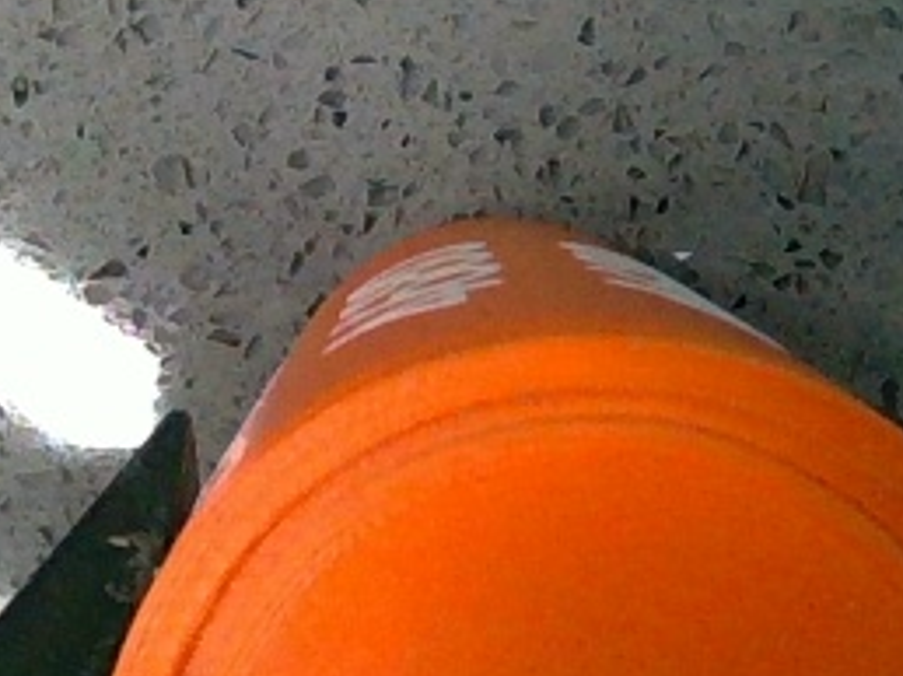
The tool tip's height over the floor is 4 cm.
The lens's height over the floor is 14 cm.
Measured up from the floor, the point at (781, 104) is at 0 cm.
